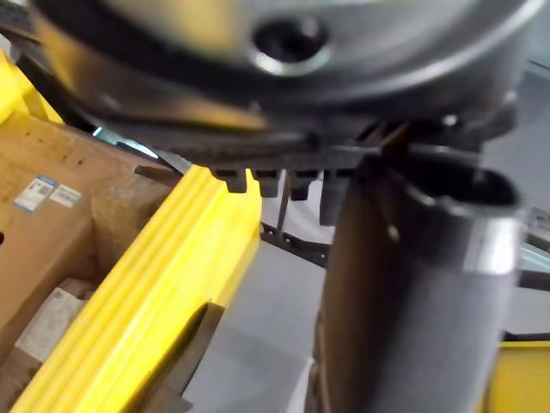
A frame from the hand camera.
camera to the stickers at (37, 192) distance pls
43 cm
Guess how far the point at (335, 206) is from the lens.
11 cm
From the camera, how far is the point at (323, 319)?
7 cm
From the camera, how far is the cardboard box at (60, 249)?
40 cm
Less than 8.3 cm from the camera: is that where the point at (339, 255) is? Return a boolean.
true
